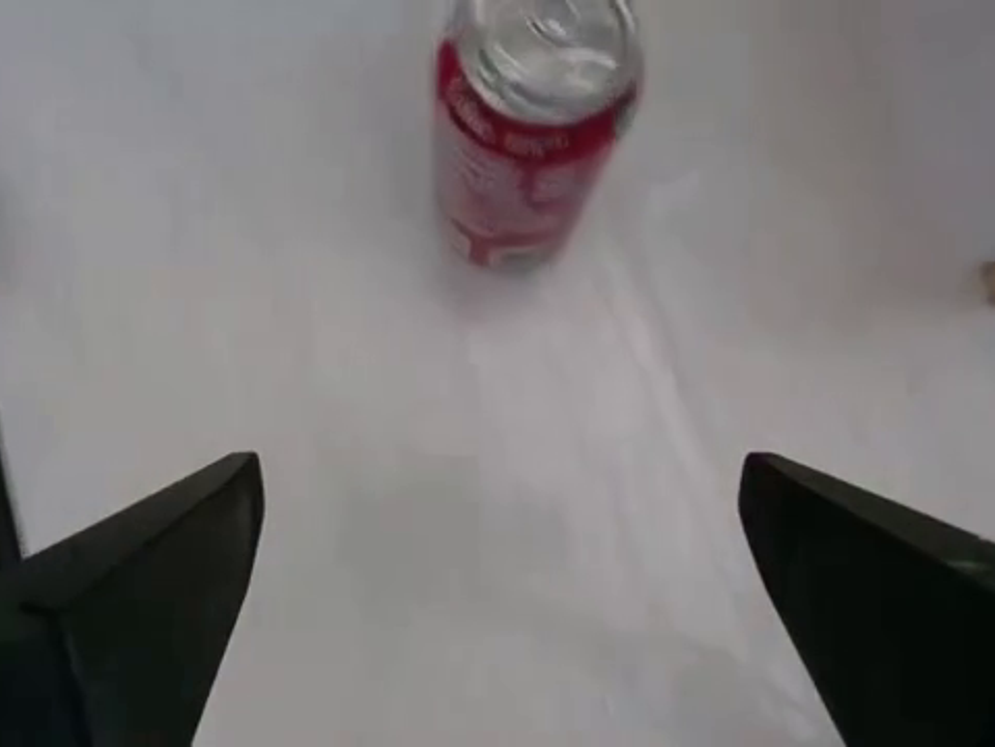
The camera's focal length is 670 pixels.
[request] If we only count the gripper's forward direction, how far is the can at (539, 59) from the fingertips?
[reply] 10.7 centimetres
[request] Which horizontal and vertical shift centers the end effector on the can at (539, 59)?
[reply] right 1.4 centimetres, up 7.2 centimetres
